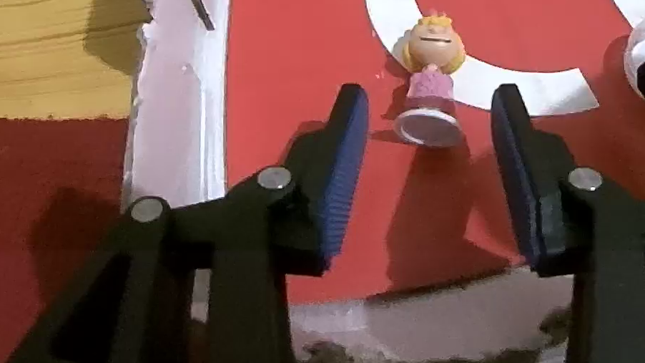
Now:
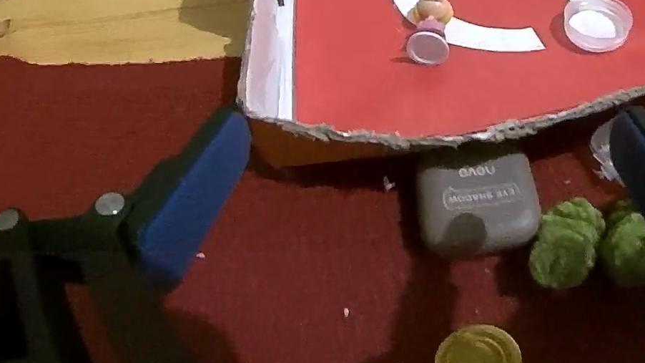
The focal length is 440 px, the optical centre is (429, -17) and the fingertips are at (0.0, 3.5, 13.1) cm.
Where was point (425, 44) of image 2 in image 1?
[424, 125]
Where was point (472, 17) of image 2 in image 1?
[492, 52]
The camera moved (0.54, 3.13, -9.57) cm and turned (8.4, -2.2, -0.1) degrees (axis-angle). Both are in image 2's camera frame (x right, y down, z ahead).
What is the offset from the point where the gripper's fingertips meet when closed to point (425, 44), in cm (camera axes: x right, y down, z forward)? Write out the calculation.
In image 1: (424, 125)
Lens distortion: small
Corrected for the turn = (424, 125) rotated by (-8.4, 2.2, 0.1) degrees = (441, 200)
Parallax in y = 200 - 44 = 156 px
Pixels from centre = 200 - (-17) = 217 px
Depth = (focal length × move down - pixels from centre × move ahead) / parallax = (440 × 3.13 - 217 × (-9.57)) / 156 = (1377.2 - (-2076.69)) / 156 = 3453.89 / 156 = 22.1 cm
Right of the camera = (x - centre x) × depth / focal length = (425 - 429) × 22.1 / 440 = -0.2 cm
Down from the camera = (y - centre y) × depth / focal length = (44 - (-17)) × 22.1 / 440 = 3.1 cm
From the fingertips = (right, down, depth) - fingertips = (-0.2, 3.1, 22.1) - (0.0, 3.5, 13.1) = (-0.2, -0.4, 9.0) cm
Is that point where the fingertips would close? no
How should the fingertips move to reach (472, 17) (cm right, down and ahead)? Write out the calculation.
In image 1: (492, 52)
Lens distortion: small
Corrected for the turn = (492, 52) rotated by (-8.4, 2.2, 0.1) degrees = (512, 121)
Parallax in y = 121 - 17 = 104 px
Pixels from centre = 121 - (-17) = 138 px
Depth = (focal length × move down - pixels from centre × move ahead) / parallax = (440 × 3.13 - 138 × (-9.57)) / 104 = (1377.2 - (-1320.66)) / 104 = 2697.86 / 104 = 25.9 cm
Right of the camera = (x - centre x) × depth / focal length = (472 - 429) × 25.9 / 440 = 2.5 cm
Down from the camera = (y - centre y) × depth / focal length = (17 - (-17)) × 25.9 / 440 = 2.0 cm
From the fingertips = (right, down, depth) - fingertips = (2.5, 2.0, 25.9) - (0.0, 3.5, 13.1) = (2.5, -1.5, 12.8) cm
Is that point where the fingertips would close? no
